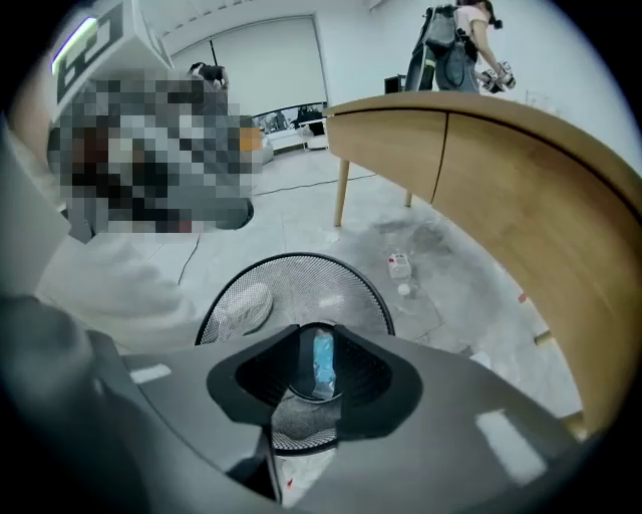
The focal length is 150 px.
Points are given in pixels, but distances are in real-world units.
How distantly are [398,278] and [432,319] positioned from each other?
0.16 metres

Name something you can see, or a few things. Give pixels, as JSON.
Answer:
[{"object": "crumpled blue plastic trash", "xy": [323, 370]}]

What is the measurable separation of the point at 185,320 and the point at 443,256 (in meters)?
1.03

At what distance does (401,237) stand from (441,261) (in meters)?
0.18

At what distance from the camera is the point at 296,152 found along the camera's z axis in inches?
90.28

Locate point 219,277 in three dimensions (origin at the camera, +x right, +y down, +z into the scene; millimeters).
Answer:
(-434, 110, 584)

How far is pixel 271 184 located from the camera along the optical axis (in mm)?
1268

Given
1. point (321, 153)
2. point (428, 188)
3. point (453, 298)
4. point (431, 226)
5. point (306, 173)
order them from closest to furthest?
1. point (428, 188)
2. point (453, 298)
3. point (431, 226)
4. point (306, 173)
5. point (321, 153)

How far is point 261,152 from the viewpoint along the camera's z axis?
1904 mm

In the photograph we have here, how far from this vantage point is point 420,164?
15.9 centimetres

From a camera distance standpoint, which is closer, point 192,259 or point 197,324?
point 197,324

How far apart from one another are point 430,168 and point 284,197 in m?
0.97

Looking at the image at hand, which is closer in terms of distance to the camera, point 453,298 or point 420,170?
point 420,170

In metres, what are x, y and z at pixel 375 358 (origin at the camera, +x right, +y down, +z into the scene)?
(0.027, 0.051, 0.062)

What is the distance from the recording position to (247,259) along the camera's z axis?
629mm

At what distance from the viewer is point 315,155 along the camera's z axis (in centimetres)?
187.6

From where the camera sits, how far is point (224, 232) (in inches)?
32.52

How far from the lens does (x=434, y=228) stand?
579 millimetres
